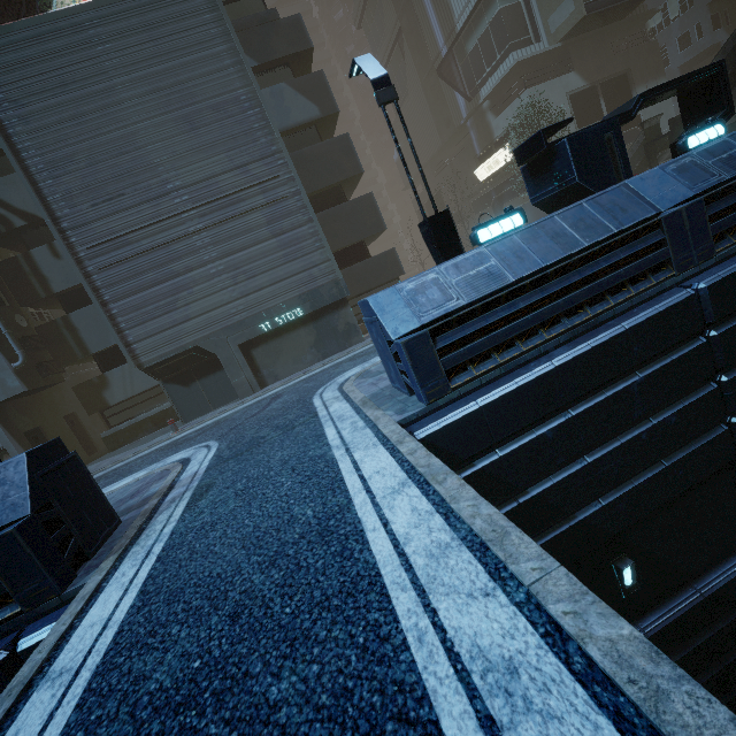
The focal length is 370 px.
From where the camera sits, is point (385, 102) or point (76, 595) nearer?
point (76, 595)

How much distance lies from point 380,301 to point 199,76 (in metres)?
14.2

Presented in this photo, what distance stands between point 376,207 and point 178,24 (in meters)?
10.3

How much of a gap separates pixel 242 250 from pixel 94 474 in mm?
10370

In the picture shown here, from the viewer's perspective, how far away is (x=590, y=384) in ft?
20.7

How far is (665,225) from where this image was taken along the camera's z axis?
682cm

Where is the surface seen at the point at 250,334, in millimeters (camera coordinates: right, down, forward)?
(-4995, -1438, 15594)

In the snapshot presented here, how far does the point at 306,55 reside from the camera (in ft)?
59.2

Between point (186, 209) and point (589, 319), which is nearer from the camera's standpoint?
point (589, 319)

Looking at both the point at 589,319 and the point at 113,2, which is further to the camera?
the point at 113,2

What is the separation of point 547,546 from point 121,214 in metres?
17.3

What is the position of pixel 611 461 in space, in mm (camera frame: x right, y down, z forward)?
(4363, 1681, 6602)

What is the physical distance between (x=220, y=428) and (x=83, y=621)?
25.7ft

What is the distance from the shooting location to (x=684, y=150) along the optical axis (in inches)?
342

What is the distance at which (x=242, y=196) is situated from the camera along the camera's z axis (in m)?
14.9

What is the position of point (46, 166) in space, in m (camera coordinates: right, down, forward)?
(-11.70, -7.34, 13.39)

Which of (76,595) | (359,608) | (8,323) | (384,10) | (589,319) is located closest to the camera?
(359,608)

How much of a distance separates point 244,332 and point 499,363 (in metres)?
11.8

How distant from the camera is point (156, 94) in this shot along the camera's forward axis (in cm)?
1390

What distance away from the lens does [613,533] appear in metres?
6.80

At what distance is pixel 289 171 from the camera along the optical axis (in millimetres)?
15227

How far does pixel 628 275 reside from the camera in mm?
6770

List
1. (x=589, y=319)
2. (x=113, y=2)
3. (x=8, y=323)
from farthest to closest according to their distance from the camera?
1. (x=8, y=323)
2. (x=113, y=2)
3. (x=589, y=319)
